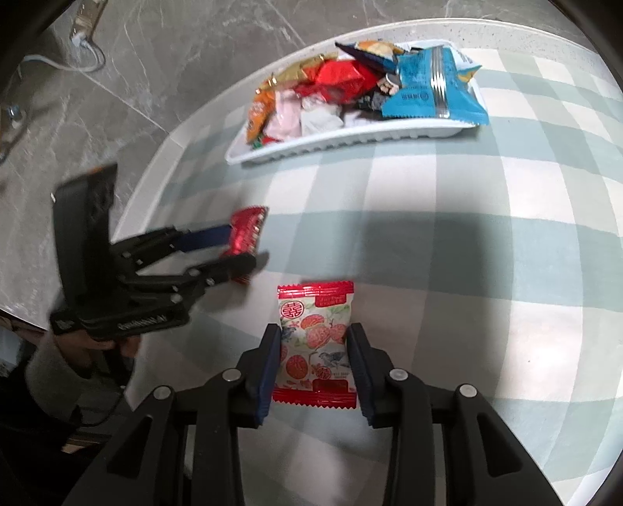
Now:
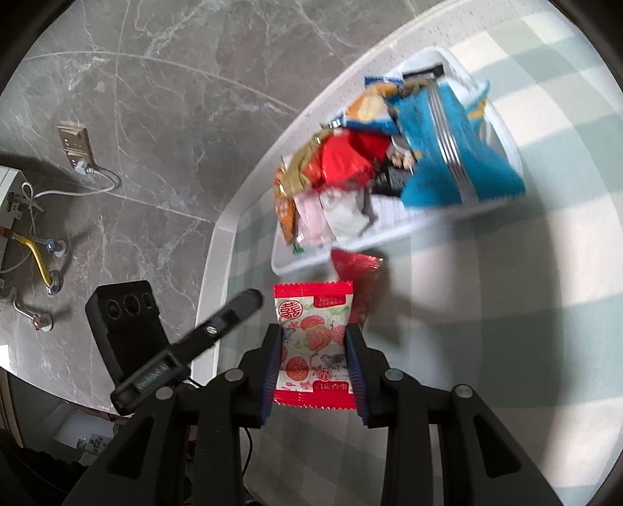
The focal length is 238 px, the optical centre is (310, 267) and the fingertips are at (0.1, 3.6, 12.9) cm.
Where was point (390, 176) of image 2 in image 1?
[373, 99]
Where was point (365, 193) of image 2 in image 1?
[342, 111]
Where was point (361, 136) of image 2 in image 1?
[360, 66]
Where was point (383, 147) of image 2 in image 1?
[375, 79]
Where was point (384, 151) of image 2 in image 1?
[375, 82]
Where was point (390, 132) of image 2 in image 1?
[387, 70]
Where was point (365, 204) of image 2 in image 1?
[340, 116]
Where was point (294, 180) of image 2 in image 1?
[292, 73]
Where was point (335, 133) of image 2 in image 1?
[339, 57]
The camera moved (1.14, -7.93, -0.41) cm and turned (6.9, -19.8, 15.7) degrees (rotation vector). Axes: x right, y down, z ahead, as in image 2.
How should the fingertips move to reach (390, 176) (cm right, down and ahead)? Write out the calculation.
In image 1: (373, 99)
Lens distortion: too large to triangulate
Estimated depth ~ 16.9 cm
Right of the camera ~ 6.2 cm
Down from the camera ~ -7.1 cm
Offset = (right, down, depth) - fingertips = (6.2, -7.1, 16.9) - (0.1, 3.6, 12.9) = (6.1, -10.7, 4.0) cm
Between the fingers? no
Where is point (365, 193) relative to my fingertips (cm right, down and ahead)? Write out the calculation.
In image 1: (342, 111)
Lens distortion: too large to triangulate
Estimated depth ~ 19.8 cm
Right of the camera ~ 4.8 cm
Down from the camera ~ -6.5 cm
Offset = (right, down, depth) - fingertips = (4.8, -6.5, 19.8) - (0.1, 3.6, 12.9) = (4.7, -10.1, 6.9) cm
Between the fingers? no
